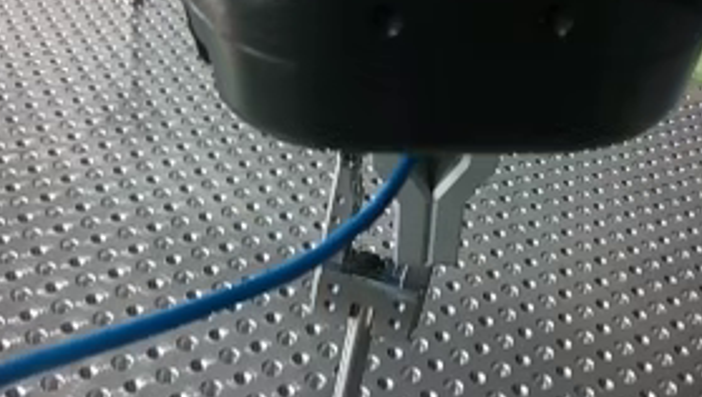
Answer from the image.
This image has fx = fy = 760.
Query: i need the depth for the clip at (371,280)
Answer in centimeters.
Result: around 20.7 cm
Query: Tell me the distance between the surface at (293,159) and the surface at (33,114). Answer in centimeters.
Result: around 16.2 cm
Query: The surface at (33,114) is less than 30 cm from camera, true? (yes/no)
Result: no
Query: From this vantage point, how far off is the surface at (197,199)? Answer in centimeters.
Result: around 43.4 cm
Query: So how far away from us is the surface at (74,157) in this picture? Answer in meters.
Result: around 0.448 m
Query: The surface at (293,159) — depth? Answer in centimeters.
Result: around 48.2 cm
